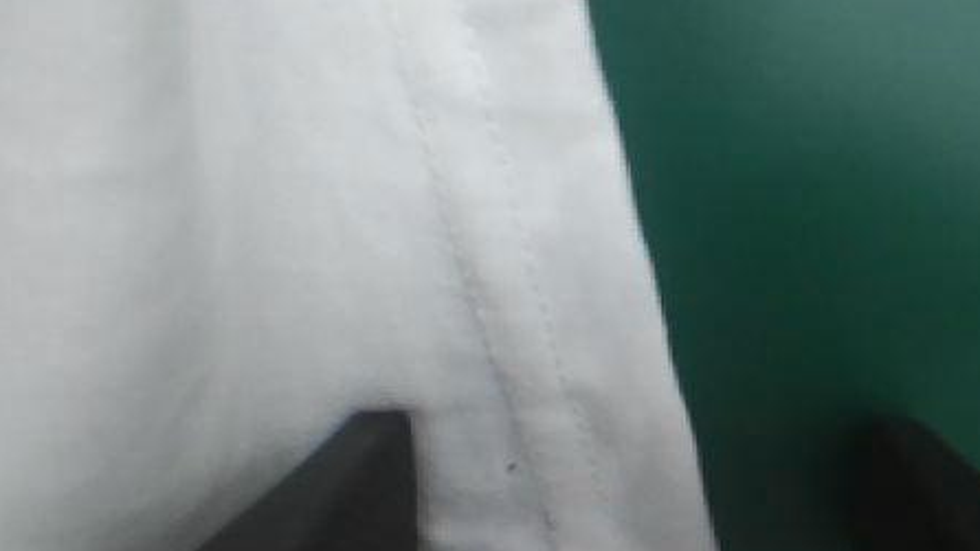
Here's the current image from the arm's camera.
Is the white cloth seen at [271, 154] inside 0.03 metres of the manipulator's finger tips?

no

